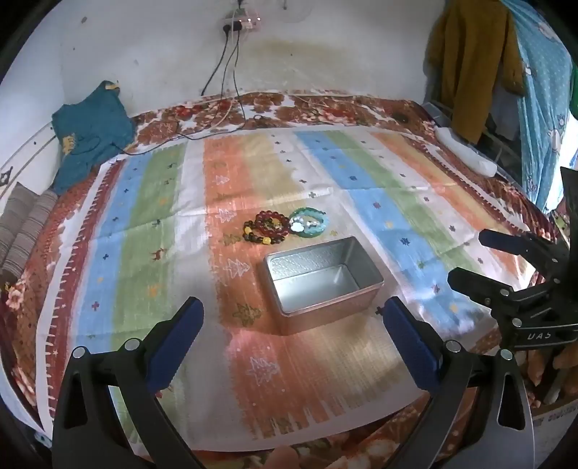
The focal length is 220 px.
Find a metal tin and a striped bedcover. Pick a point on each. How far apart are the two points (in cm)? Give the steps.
Metal tin: at (320, 284), depth ≈ 33.5 cm
Striped bedcover: at (159, 238), depth ≈ 36.6 cm
Gap across the image ≈ 30.2 cm
Depth gap = 36.6 - 33.5 = 3.1 cm
Total distance = √(gap across the image² + depth gap²) = √(30.2² + 3.1²) = 30.4 cm
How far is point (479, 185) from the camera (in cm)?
65.4
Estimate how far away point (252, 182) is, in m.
0.505
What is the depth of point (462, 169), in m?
0.734
